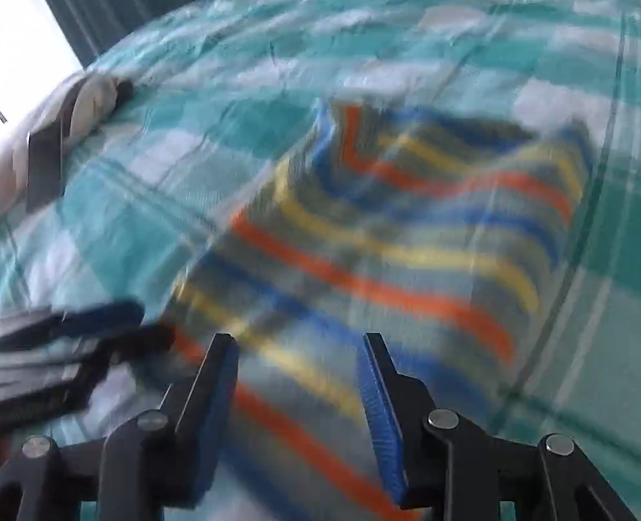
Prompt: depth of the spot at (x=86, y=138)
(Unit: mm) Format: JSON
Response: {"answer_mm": 551}

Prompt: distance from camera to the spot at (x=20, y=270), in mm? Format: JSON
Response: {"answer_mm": 361}

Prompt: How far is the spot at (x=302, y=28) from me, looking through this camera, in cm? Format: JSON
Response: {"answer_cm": 52.6}

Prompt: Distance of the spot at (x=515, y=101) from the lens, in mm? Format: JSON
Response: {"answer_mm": 270}

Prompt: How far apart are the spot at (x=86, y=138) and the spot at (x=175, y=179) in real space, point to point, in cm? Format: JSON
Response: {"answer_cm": 33.7}

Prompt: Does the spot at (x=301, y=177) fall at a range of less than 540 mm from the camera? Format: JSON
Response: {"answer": true}

